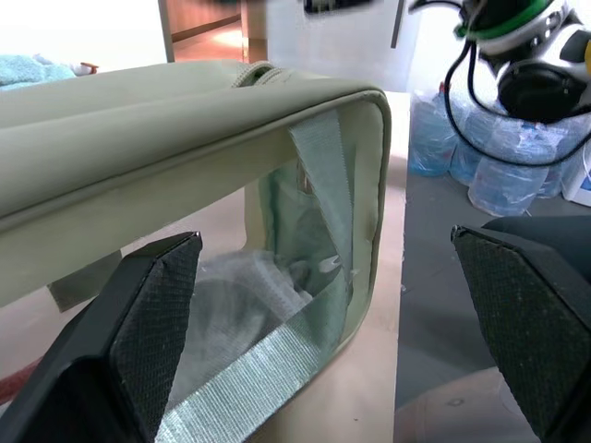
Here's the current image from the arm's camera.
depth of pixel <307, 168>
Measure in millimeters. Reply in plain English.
The depth is 139 mm.

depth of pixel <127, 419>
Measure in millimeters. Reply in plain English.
The depth is 62 mm.

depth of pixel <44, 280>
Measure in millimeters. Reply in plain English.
The depth is 90 mm.

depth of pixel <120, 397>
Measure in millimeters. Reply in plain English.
The depth is 59 mm.

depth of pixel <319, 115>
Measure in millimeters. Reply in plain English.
The depth is 137 mm.

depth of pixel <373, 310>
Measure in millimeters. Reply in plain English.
The depth is 254 mm.

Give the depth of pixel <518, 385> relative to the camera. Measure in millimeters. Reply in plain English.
It's roughly 74 mm from the lens.

